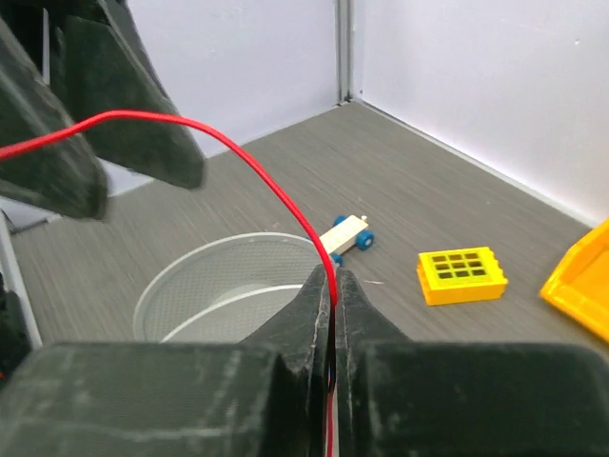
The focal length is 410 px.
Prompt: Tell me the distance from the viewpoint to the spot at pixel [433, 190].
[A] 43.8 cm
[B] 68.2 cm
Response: B

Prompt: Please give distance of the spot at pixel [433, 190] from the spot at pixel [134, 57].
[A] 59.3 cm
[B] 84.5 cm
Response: A

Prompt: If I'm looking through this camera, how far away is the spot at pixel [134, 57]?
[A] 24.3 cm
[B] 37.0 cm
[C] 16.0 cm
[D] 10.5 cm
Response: C

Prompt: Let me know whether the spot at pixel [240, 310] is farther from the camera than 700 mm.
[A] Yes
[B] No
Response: B

